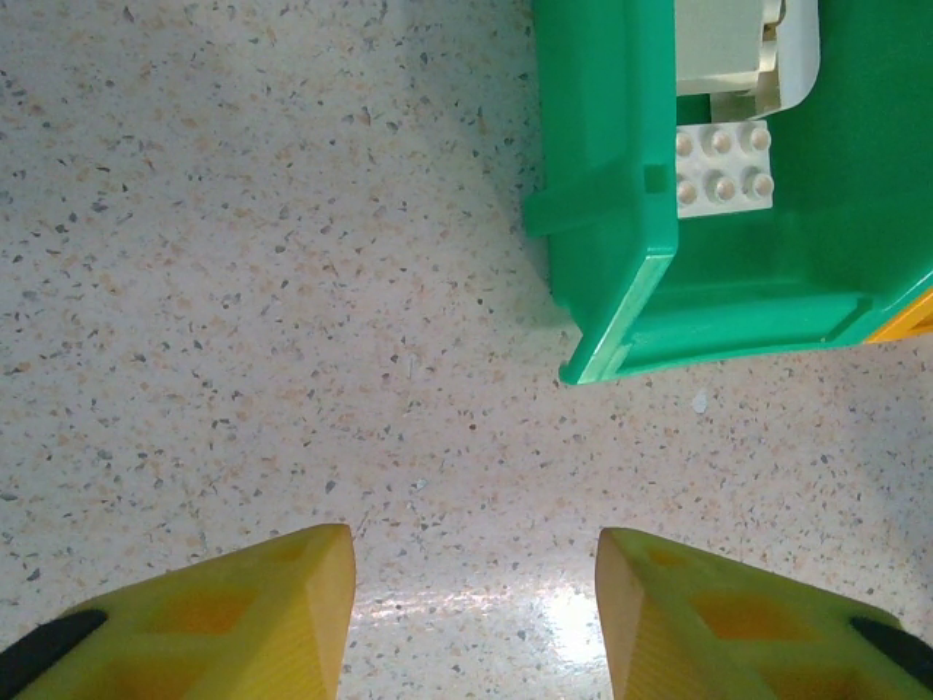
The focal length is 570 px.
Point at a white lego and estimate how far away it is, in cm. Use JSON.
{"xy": [723, 159], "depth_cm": 20.0}
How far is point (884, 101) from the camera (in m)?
0.182
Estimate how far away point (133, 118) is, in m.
0.170
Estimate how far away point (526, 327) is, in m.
0.210
